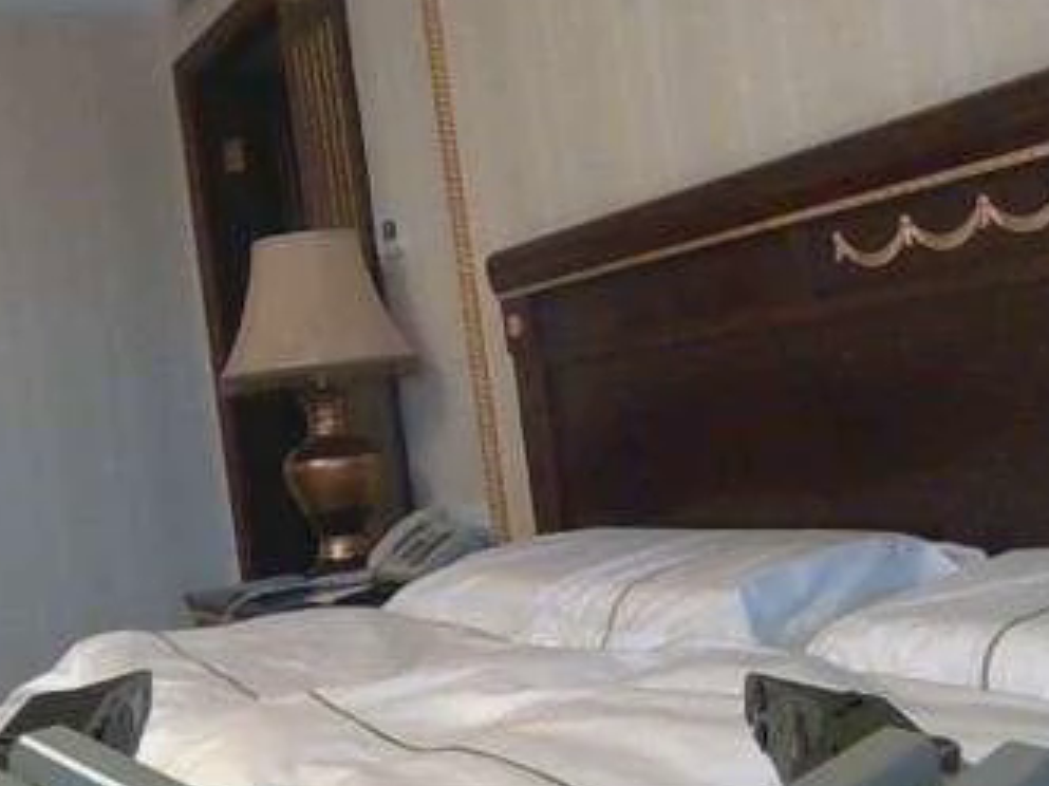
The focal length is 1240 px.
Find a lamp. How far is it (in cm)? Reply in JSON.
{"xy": [318, 324], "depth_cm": 255.7}
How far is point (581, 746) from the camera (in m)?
0.831
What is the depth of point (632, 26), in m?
2.035
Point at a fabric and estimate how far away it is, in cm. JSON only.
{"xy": [600, 591], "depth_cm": 159.5}
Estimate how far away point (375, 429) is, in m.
2.827
